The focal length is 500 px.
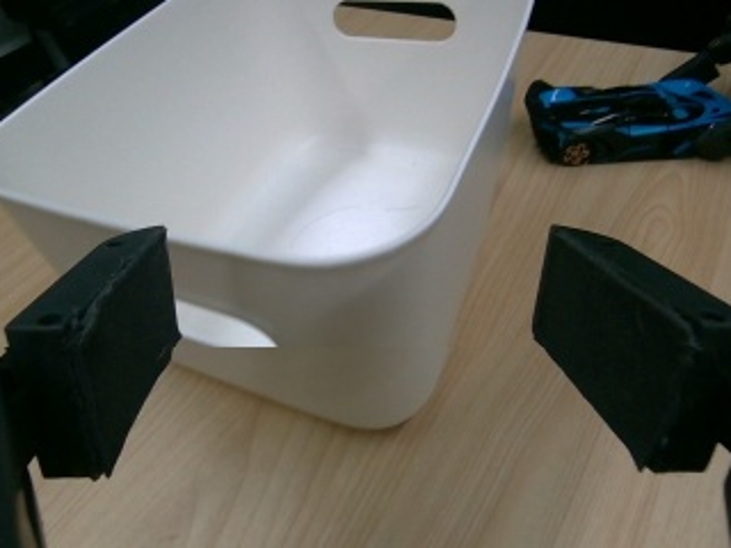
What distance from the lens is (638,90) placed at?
14.98 inches

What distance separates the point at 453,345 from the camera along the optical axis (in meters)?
0.279

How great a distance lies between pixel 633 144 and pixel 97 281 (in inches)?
15.20

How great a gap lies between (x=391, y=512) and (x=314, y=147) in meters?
0.278

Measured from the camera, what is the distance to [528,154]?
394 mm

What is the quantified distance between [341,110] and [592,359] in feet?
1.116

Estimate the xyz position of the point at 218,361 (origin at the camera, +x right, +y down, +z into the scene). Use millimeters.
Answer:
(-71, 42, 235)

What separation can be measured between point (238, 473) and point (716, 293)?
280 mm

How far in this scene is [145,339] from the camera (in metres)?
0.085

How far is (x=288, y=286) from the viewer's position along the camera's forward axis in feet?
0.510

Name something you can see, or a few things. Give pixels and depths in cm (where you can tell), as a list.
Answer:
- bin (243,245)
- car (631,113): 36.9 cm

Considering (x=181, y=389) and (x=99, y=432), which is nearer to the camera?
(x=99, y=432)

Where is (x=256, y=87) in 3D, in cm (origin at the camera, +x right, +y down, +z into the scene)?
(-8.0, -13.6, 35.8)

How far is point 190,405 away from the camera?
0.261 m

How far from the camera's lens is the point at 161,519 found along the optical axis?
0.734ft

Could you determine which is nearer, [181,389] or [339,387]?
[339,387]

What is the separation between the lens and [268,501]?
0.748ft

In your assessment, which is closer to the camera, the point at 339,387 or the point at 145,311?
the point at 145,311
